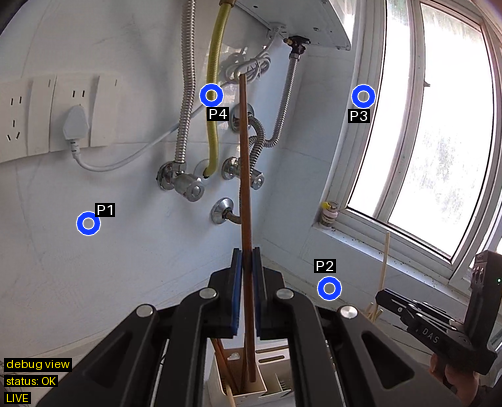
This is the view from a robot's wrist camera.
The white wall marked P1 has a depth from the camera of 0.215m.
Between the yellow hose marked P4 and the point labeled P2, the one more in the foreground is the yellow hose marked P4.
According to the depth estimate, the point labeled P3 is 0.458m from the camera.
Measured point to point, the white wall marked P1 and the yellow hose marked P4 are 0.250m apart.
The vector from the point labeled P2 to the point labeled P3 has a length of 0.591m.
